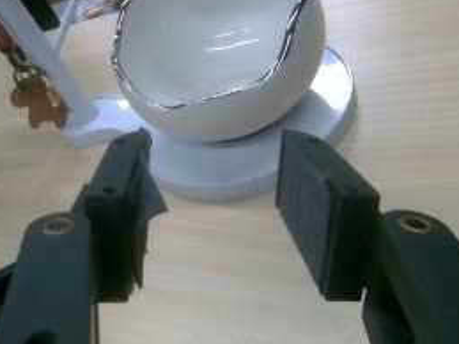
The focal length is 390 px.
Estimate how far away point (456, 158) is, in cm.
20.2
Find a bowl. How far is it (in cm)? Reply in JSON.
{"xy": [218, 50], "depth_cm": 28.5}
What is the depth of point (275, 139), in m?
0.242
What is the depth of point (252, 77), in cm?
27.8
